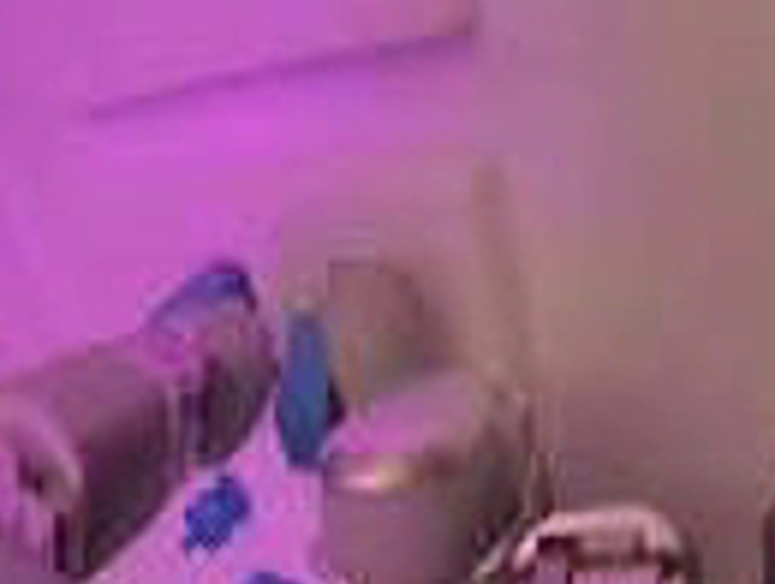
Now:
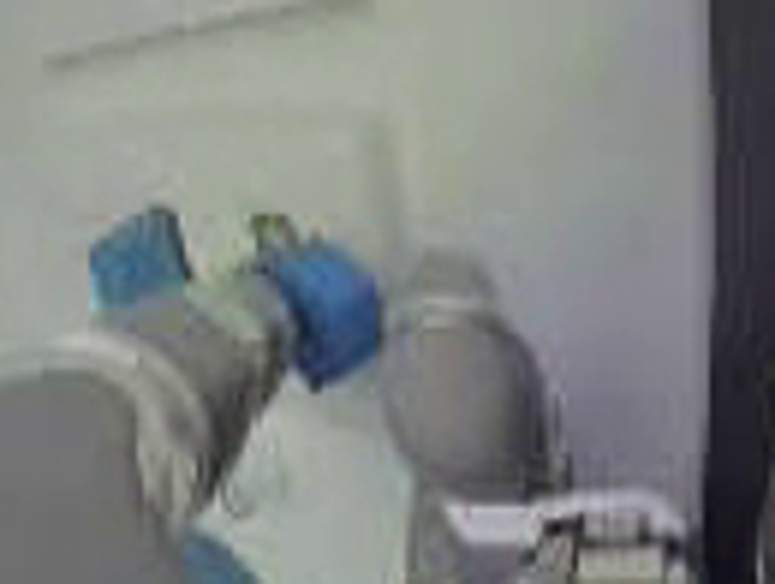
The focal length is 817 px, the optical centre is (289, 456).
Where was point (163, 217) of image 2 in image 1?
[232, 272]
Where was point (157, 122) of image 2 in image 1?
[221, 166]
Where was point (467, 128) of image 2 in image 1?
[593, 161]
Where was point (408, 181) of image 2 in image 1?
[523, 220]
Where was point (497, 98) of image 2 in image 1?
[629, 127]
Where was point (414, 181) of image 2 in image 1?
[530, 220]
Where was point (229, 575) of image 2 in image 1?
out of view
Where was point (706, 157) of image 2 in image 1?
out of view
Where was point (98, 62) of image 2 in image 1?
[146, 104]
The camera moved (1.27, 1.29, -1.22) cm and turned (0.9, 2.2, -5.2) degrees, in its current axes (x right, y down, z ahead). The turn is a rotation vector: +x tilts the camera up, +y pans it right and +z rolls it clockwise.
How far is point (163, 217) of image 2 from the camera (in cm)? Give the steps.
In image 1: (232, 272)
Lens distortion: too large to triangulate
Depth ≈ 16.9 cm
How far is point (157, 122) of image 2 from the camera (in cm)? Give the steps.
In image 1: (221, 166)
Lens distortion: too large to triangulate
Depth ≈ 16.5 cm
